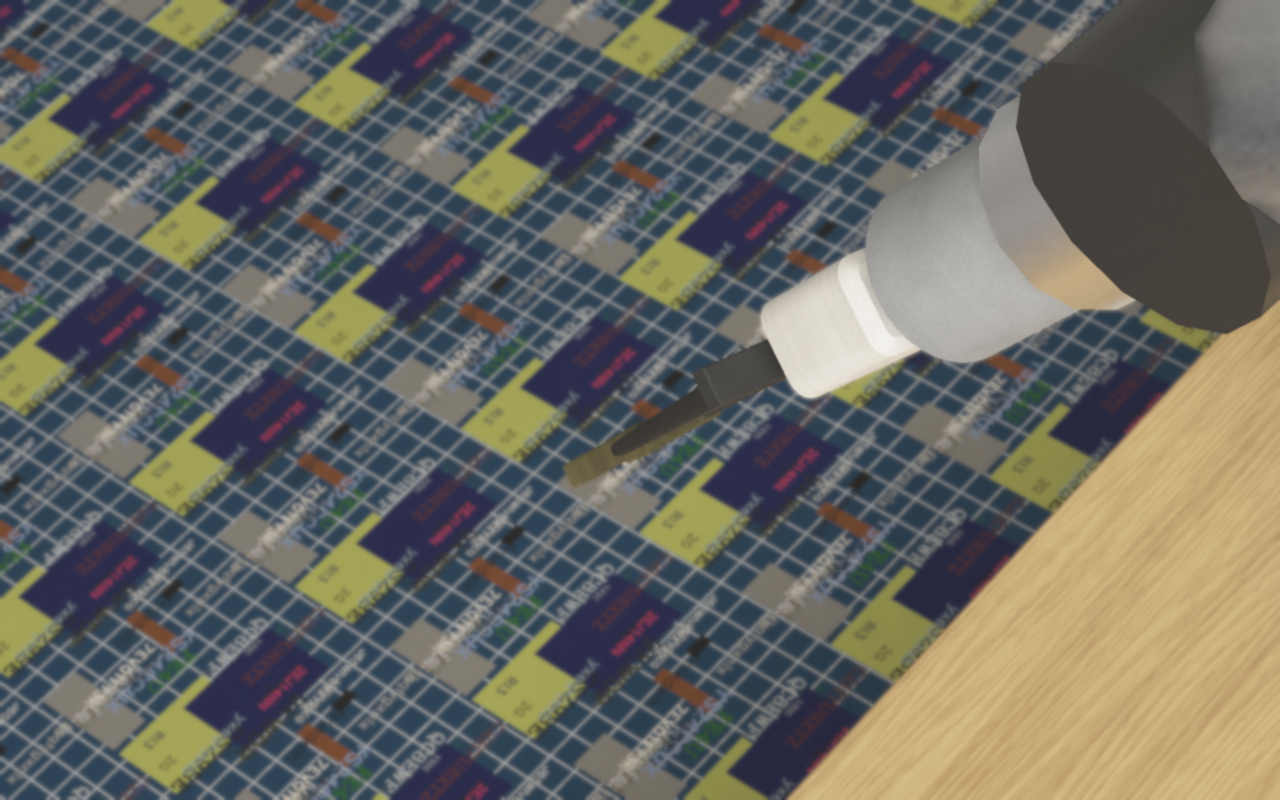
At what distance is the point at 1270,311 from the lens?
5.125 ft

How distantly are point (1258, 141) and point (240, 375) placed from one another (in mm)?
1772

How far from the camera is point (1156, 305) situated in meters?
0.896

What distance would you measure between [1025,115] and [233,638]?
1.549 m

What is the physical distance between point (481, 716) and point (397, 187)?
470 mm

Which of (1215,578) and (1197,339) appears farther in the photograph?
(1197,339)

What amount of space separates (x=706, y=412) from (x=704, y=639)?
4.214 ft

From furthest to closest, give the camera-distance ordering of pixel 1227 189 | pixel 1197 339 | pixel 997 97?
pixel 997 97 → pixel 1197 339 → pixel 1227 189

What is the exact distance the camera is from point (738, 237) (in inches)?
99.85

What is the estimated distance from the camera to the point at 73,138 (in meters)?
2.711

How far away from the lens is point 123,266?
8.585 ft

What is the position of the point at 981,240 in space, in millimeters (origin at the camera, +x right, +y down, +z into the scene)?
(84, -39, 934)

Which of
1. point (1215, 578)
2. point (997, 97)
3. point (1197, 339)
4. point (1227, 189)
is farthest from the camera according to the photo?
point (997, 97)

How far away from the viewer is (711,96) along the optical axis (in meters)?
2.630

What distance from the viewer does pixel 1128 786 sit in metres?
1.419

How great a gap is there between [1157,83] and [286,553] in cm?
162.3

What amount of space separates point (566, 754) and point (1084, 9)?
2.271 ft

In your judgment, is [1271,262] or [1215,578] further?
[1215,578]

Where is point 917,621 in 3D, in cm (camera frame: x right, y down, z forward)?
(16.8, 13.4, 229.9)

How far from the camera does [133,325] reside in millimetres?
2577

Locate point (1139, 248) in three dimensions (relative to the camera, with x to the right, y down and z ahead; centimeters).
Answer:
(11.7, -3.5, 88.5)

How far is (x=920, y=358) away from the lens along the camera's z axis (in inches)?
95.98

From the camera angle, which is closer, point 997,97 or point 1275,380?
point 1275,380
